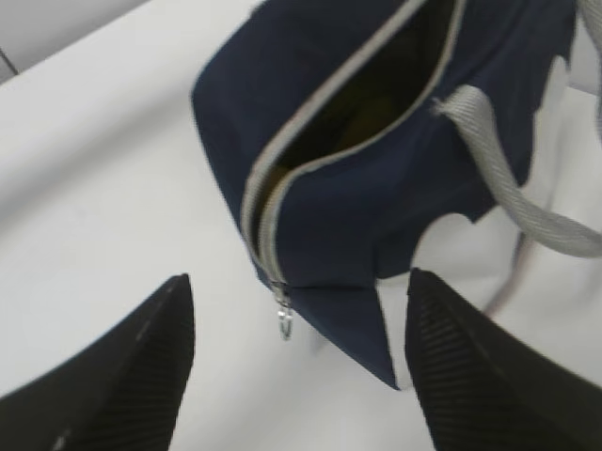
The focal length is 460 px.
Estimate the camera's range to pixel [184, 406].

~337 mm.

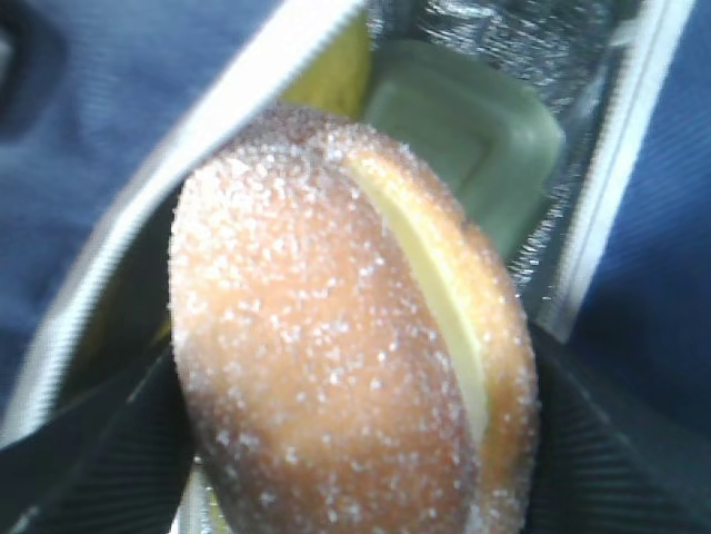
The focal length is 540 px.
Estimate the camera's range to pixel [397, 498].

~76 mm.

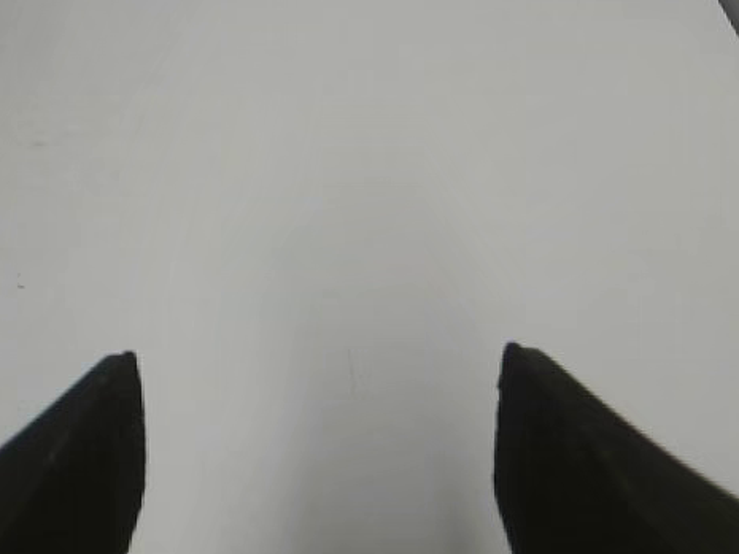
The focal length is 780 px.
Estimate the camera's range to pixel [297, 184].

~436 mm.

